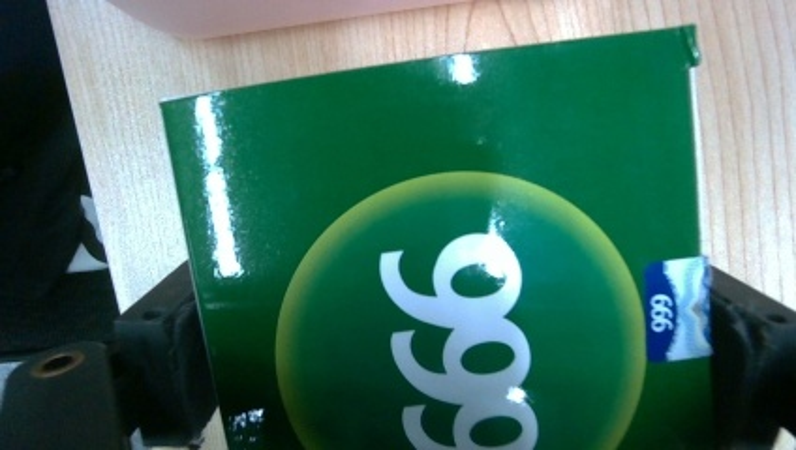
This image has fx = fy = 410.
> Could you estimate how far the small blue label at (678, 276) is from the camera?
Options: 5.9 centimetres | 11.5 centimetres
5.9 centimetres
